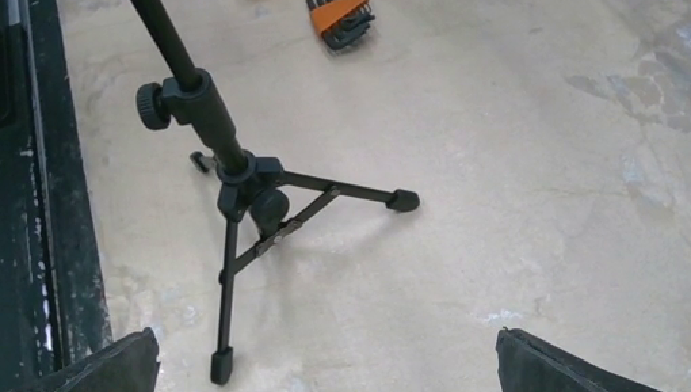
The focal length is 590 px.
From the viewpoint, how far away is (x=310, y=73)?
476 mm

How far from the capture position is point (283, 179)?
34.0 centimetres

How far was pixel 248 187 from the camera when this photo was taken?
31.5 centimetres

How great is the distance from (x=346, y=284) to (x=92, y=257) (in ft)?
0.61

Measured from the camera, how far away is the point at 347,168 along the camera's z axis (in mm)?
424

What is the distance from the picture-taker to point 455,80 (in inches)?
17.72

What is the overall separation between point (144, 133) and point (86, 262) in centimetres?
11.4

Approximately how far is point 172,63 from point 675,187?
0.32 m

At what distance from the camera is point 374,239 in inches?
15.38

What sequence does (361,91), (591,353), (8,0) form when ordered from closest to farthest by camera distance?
(591,353) → (361,91) → (8,0)

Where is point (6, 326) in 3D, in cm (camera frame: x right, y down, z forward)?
(-23.1, 8.8, 39.2)

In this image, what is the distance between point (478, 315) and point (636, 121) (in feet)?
0.59

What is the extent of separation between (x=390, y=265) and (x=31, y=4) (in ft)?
1.52

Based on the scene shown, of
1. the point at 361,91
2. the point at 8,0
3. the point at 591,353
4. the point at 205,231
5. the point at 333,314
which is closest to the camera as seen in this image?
the point at 591,353

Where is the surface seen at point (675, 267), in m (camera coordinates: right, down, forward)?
(0.197, 0.043, 0.352)

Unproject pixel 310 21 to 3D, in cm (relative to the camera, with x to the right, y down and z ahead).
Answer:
(-3.0, -14.8, 50.0)

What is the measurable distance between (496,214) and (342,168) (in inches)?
4.43

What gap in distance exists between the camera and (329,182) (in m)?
0.36

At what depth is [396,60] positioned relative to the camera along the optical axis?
470mm

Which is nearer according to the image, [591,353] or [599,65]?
[591,353]

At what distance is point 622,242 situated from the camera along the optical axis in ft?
1.20

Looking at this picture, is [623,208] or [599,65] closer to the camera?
[623,208]

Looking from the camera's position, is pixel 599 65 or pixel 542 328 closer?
pixel 542 328
